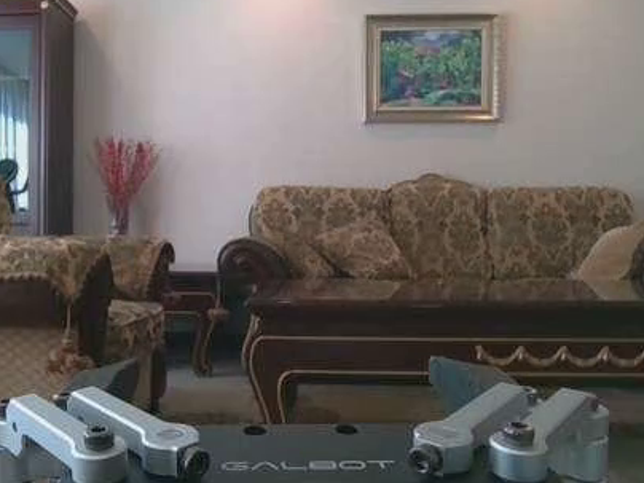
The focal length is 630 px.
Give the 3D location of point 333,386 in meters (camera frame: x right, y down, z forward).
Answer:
(0.042, 0.581, 2.550)

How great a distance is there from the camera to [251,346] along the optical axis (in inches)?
66.73

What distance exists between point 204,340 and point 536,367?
162.7cm

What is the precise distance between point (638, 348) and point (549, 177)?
2.225 meters

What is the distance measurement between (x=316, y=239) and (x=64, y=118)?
166.1 cm

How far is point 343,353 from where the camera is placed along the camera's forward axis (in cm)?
168.6

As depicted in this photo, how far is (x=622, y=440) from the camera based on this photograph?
215.1cm

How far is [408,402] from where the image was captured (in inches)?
101.90

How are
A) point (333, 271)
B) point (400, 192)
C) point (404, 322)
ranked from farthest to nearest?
point (400, 192)
point (333, 271)
point (404, 322)

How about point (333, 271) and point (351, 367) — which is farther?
point (333, 271)

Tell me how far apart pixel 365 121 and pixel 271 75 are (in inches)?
24.59

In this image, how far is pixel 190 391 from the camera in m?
2.650

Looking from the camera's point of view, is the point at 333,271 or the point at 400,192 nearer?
the point at 333,271

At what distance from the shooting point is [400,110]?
12.298 feet

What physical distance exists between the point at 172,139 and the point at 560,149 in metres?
2.273

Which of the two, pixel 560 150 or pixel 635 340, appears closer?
pixel 635 340

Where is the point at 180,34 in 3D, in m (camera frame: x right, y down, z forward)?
(-0.855, -1.256, 3.705)

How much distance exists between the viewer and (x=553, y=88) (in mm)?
3785

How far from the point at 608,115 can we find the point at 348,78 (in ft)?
4.963

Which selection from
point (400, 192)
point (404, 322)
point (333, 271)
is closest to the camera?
point (404, 322)

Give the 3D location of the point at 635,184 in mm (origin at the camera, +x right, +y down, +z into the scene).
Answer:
(1789, -333, 3798)

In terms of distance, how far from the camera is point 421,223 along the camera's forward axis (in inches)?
135.98

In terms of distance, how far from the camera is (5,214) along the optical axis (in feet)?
7.514
